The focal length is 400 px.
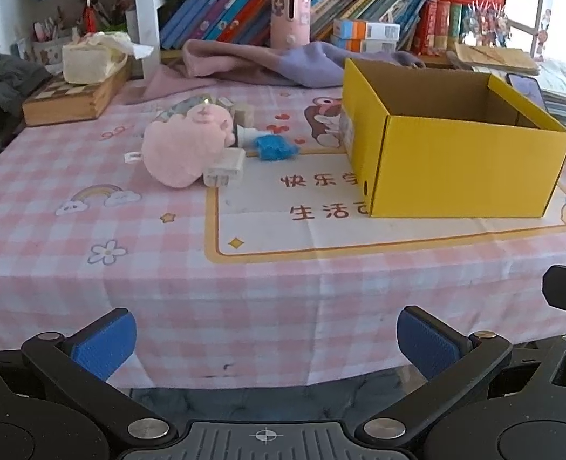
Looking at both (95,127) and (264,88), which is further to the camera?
(264,88)

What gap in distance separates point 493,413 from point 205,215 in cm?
38.4

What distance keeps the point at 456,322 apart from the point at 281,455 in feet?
1.430

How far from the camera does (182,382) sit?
45.9 centimetres

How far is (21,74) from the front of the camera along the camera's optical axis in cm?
68.9

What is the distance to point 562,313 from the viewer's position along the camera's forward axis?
461 millimetres

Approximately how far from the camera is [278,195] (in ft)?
1.498

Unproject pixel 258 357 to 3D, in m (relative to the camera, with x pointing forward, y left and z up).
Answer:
(0.430, 0.026, -0.140)

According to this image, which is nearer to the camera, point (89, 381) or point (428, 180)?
point (89, 381)

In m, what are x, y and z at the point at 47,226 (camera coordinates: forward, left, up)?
(0.395, 0.261, 0.002)

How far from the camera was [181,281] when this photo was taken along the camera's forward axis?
352 mm

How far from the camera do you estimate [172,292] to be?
35.6 cm

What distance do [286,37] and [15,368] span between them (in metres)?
0.830

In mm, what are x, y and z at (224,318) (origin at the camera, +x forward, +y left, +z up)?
(379, 56, -85)

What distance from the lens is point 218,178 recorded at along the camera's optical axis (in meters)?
0.462

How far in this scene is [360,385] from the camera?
0.997 metres

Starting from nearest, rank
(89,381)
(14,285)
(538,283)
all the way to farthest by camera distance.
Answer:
(89,381) < (14,285) < (538,283)

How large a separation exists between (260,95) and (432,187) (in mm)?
421

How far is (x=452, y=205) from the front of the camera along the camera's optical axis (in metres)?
0.416

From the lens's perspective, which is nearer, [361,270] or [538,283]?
[361,270]

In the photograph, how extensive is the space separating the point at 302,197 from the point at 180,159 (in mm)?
143

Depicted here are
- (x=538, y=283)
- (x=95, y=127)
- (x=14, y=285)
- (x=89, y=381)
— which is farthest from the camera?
(x=95, y=127)

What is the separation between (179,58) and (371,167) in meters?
0.570
